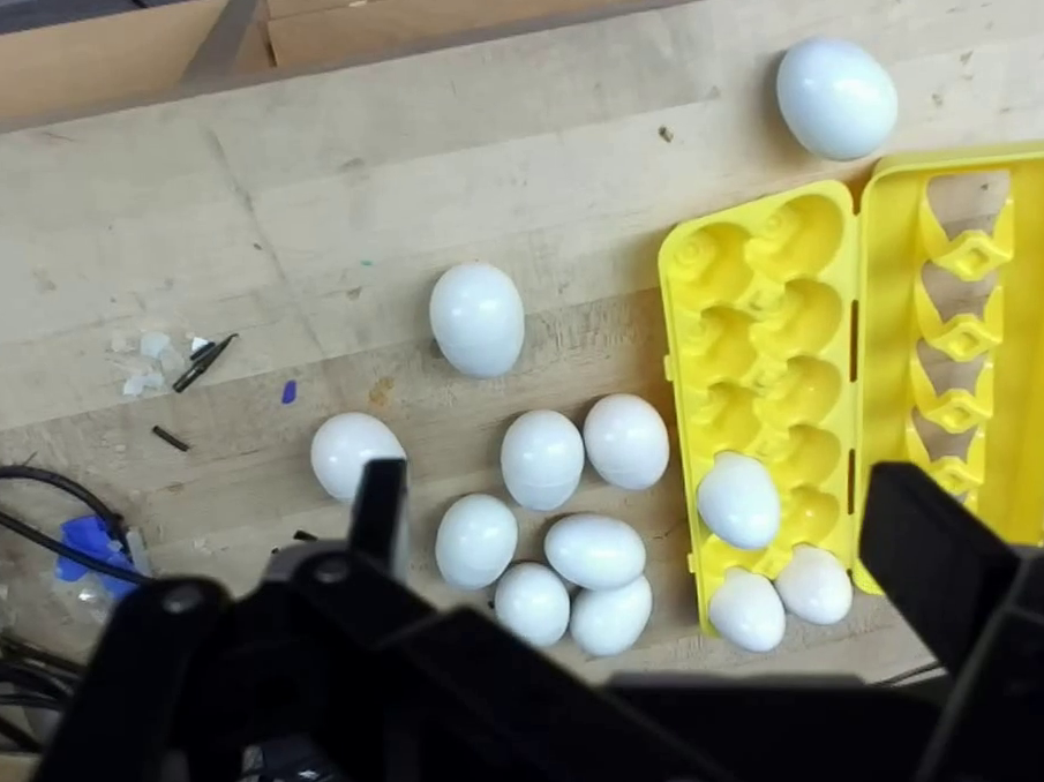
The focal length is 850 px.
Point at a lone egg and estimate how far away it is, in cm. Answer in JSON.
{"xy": [838, 99], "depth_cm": 38.5}
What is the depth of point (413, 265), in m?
0.419
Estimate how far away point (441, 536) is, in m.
0.477
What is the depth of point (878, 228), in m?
0.447
